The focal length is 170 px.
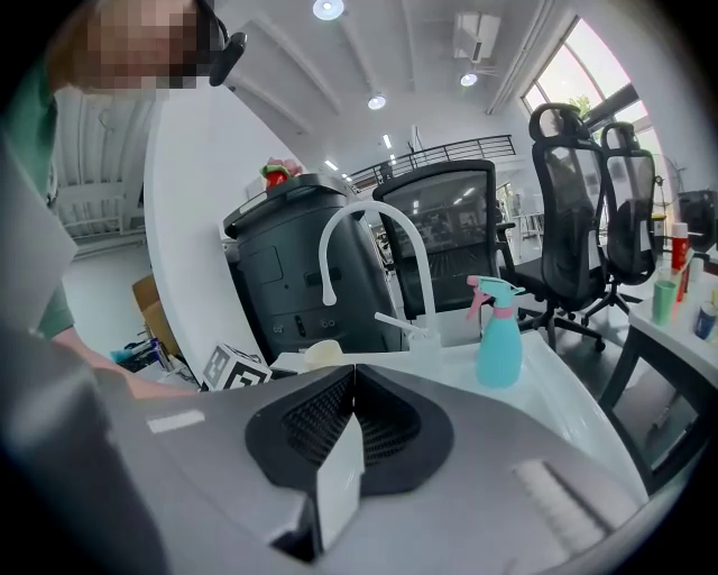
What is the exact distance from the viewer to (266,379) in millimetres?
207

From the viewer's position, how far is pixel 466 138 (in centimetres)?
375.7

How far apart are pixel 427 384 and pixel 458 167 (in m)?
0.673

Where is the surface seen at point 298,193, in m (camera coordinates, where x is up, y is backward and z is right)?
(0.283, -0.496, -0.188)

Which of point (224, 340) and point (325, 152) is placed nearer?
point (224, 340)

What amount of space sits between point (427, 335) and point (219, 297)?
67.0cm

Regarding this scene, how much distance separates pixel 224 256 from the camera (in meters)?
0.559

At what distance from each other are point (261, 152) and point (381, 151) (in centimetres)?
443.9

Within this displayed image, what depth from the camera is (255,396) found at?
5.9 cm

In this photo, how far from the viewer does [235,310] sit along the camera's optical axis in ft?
1.862

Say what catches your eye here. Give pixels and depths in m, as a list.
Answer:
- teal spray bottle (498, 337): 0.211 m

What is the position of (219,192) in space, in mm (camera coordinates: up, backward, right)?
(912, -1336, -1416)

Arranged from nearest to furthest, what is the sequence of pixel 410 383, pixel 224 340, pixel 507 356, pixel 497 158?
pixel 410 383 → pixel 507 356 → pixel 224 340 → pixel 497 158

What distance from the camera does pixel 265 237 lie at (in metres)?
0.550

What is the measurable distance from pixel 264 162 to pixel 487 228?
273.5 cm

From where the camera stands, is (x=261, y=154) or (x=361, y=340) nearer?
(x=361, y=340)

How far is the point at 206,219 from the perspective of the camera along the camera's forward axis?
49.6 cm

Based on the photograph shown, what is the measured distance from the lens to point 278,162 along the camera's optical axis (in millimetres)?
468
